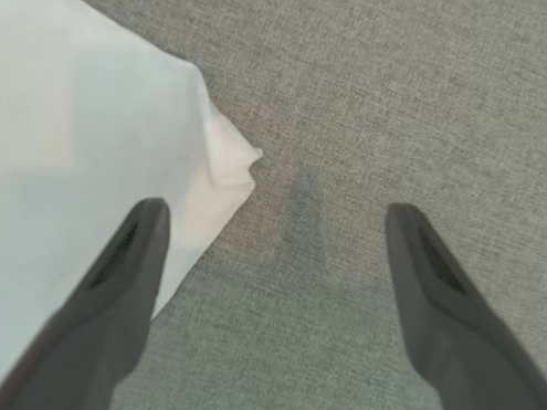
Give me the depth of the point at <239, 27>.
around 0.154 metres
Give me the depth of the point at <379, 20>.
around 0.162 metres
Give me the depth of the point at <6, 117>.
around 0.144 metres
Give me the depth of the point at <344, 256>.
around 0.168 metres
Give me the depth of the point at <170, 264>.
around 0.157 metres
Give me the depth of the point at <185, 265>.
around 0.159 metres
